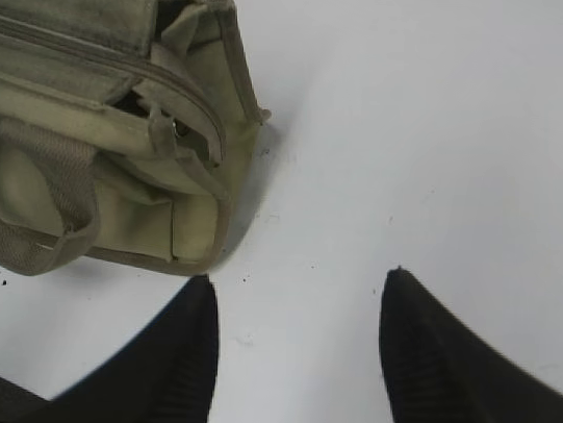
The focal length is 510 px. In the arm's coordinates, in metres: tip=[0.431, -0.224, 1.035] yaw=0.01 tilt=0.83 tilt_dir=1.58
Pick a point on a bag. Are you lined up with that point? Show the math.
Bag: at (95, 91)
Spot straight below the gripper: (292, 389)
Gap right in the picture ≈ -0.095 m
Gap up in the picture ≈ 0.125 m
Picture right, in the arm's axes = (cos(yaw), sin(yaw)) = (cos(0.01), sin(0.01)) = (1.000, 0.010)
Picture up, in the arm's axes = (-sin(yaw), cos(yaw)) = (-0.010, 1.000)
Move = gap right × picture right + gap up × picture up = -0.095 × (1.000, 0.010) + 0.125 × (-0.010, 1.000) = (-0.096, 0.124) m
Goal = tip + move = (0.431, -0.224) + (-0.096, 0.124) = (0.335, -0.100) m
Distance to move = √((-0.096)² + 0.124²) = 0.157 m
Lined up (within 0.02 m)? 0.157 ≥ 0.02, so no
